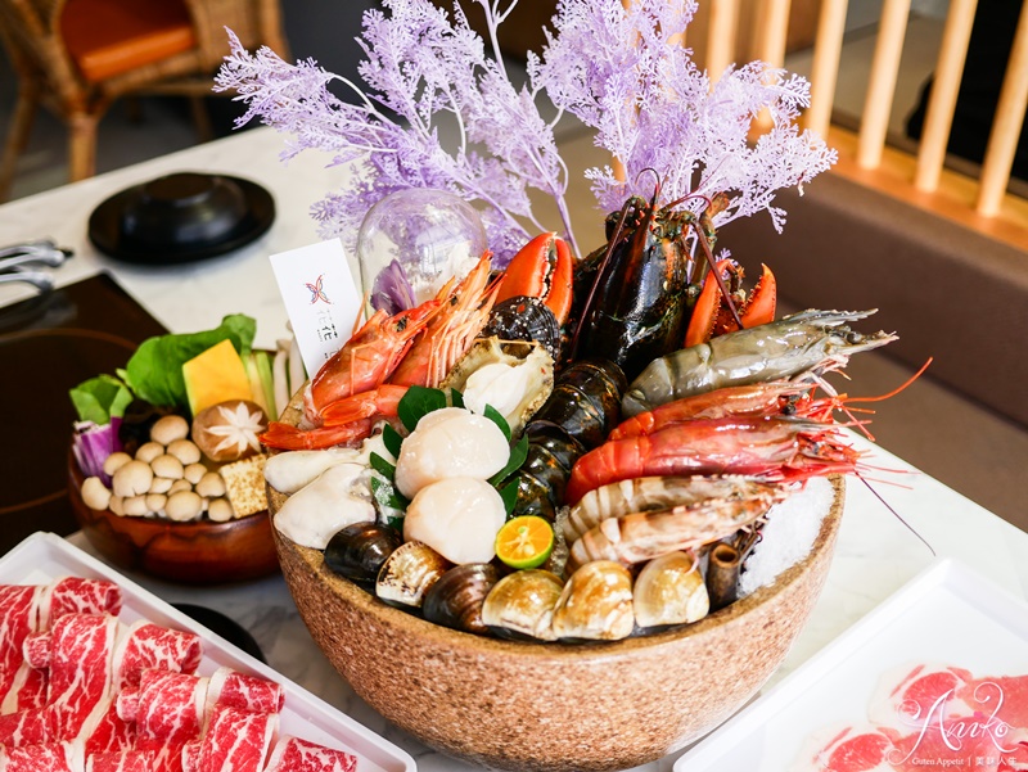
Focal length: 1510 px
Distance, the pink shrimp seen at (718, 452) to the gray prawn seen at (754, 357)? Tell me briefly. Somewhere around 85mm.
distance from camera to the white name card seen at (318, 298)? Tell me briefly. Roughly 998mm.
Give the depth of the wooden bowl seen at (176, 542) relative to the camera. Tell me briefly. Close to 1008mm.
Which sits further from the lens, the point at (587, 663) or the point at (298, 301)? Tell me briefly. My answer is the point at (298, 301).
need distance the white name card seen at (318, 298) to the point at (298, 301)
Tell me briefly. Best guess: 13mm.
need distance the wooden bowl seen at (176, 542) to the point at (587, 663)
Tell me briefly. approx 340mm
